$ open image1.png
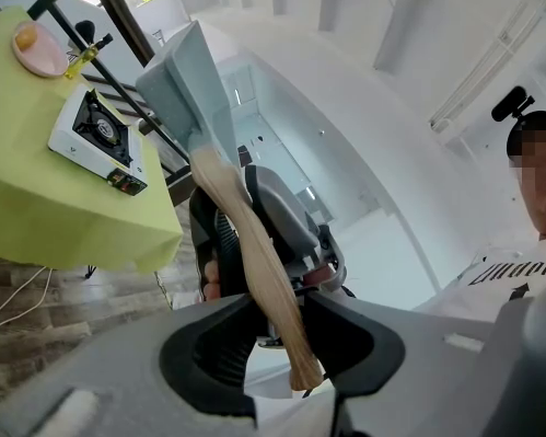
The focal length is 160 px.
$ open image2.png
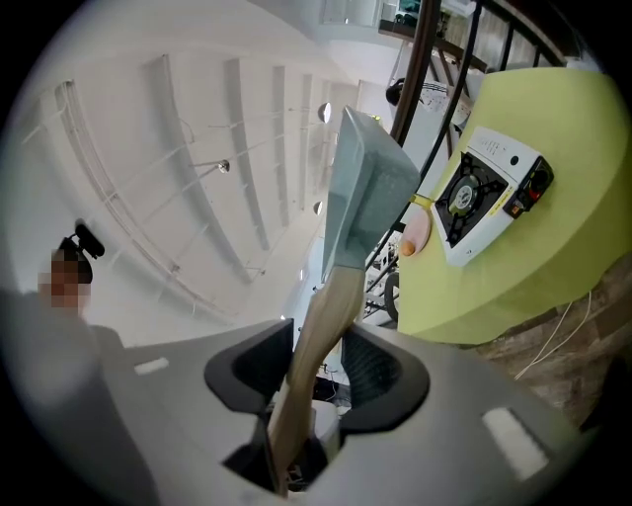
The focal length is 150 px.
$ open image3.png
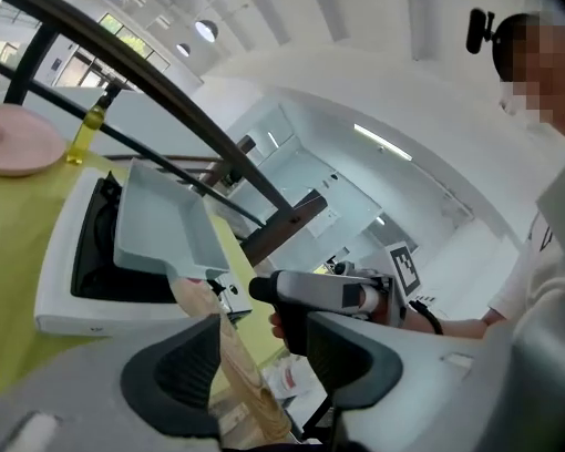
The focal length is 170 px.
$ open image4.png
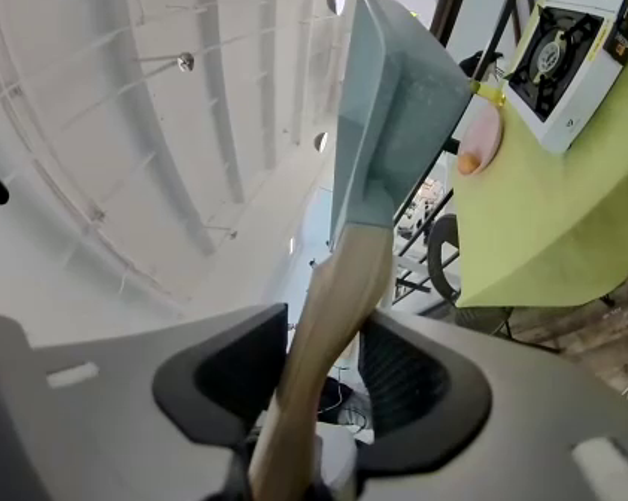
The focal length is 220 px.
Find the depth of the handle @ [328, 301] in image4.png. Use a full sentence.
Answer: From where the picture was taken, the handle @ [328, 301] in image4.png is about 0.1 m away.
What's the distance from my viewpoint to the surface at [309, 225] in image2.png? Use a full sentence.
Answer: Along the camera's viewing axis, the surface at [309, 225] in image2.png is 5.5 m out.
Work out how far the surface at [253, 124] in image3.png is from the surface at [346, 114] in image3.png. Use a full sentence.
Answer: From the surface at [253, 124] in image3.png to the surface at [346, 114] in image3.png it is 2.1 m.
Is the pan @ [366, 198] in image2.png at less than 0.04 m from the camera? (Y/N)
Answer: N.
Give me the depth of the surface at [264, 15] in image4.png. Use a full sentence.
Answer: The image puts the surface at [264, 15] in image4.png at a depth of 2.5 m.
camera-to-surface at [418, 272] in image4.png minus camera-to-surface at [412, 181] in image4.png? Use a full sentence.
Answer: Measured from the camera, the surface at [418, 272] in image4.png sits behind the surface at [412, 181] in image4.png by 1.3 m.
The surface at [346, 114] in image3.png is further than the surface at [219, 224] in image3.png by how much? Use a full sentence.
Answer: How much farther the surface at [346, 114] in image3.png is than the surface at [219, 224] in image3.png from the camera: 0.9 m.
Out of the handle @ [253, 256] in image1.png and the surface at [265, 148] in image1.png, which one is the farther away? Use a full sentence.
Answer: From the camera's viewpoint, the farther of the handle @ [253, 256] in image1.png and the surface at [265, 148] in image1.png is the surface at [265, 148] in image1.png.
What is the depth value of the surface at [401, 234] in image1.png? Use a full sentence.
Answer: The surface at [401, 234] in image1.png is at a depth of 1.3 m.
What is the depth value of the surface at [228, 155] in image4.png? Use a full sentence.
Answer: Measured from the camera, the surface at [228, 155] in image4.png is 3.8 m away.
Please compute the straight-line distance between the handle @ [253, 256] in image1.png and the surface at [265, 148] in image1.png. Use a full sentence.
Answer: The distance separating the handle @ [253, 256] in image1.png and the surface at [265, 148] in image1.png is roughly 4.1 m.
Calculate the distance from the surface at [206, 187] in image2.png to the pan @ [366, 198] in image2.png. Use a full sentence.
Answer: The Euclidean distance from the surface at [206, 187] in image2.png to the pan @ [366, 198] in image2.png measures 3.1 m.
